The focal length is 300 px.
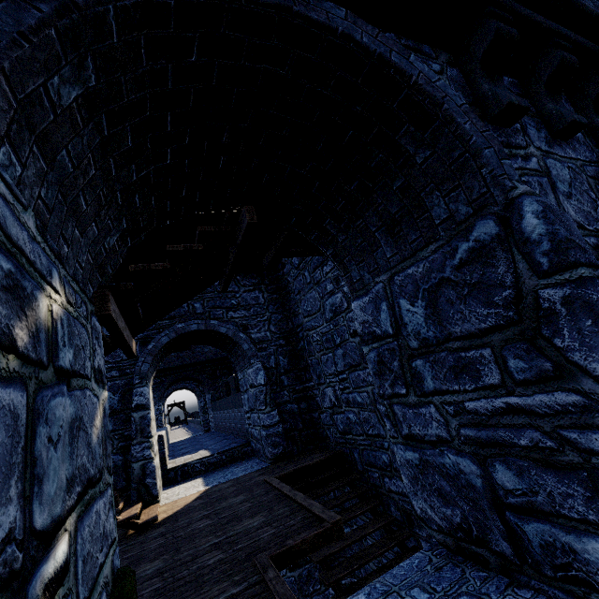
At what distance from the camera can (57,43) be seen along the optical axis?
4.24ft

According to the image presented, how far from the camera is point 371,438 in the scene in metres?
6.66

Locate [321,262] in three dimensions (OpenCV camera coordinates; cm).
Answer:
(57, -95, 773)

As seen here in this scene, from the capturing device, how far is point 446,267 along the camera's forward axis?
2.61 meters

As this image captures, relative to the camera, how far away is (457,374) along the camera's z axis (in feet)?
8.66

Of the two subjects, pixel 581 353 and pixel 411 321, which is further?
pixel 411 321

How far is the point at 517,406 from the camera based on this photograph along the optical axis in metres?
2.21

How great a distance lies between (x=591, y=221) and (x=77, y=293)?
420cm

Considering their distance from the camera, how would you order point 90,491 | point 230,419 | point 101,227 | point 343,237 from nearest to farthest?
point 90,491
point 101,227
point 343,237
point 230,419

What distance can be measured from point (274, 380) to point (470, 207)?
787 centimetres

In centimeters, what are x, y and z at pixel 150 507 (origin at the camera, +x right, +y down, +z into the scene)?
(-333, 464, 668)

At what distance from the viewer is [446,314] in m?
2.66

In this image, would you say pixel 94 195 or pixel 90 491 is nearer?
pixel 90 491

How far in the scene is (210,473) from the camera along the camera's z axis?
9250 millimetres

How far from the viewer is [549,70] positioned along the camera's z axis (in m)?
2.93

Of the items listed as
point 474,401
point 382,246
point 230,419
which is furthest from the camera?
point 230,419

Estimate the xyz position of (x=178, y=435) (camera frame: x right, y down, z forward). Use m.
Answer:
(-13.04, 14.65, 32.22)

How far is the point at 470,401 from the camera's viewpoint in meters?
2.55

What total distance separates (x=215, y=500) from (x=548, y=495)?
6.33m

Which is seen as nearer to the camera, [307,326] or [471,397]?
[471,397]

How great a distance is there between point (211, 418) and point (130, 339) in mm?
18441

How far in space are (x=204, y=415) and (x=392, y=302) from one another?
26.3m

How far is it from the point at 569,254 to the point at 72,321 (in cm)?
314
